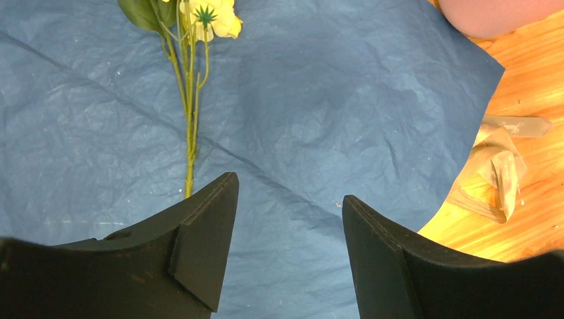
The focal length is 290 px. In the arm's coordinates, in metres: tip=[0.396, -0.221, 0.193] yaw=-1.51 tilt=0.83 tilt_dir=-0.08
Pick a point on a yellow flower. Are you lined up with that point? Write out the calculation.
Yellow flower: pixel (226, 23)
Where the gripper would land if it went straight down: (264, 171)
Offset right in the image ≈ -0.040 m
Offset up in the image ≈ 0.148 m
Image right, in the arm's axes = (cos(yaw), sin(yaw)) = (cos(-1.51), sin(-1.51)) = (0.061, -0.998)
Image up, in the arm's axes = (-sin(yaw), cos(yaw)) = (0.998, 0.061)
Move = offset right * image right + offset up * image up = -0.040 * (0.061, -0.998) + 0.148 * (0.998, 0.061) = (0.145, 0.049) m
New position = tip + move = (0.396, -0.221) + (0.145, 0.049) = (0.541, -0.172) m
Distance to move = sqrt(0.145^2 + 0.049^2) = 0.153 m
Lined up (within 0.02 m)? 0.153 >= 0.02, so no
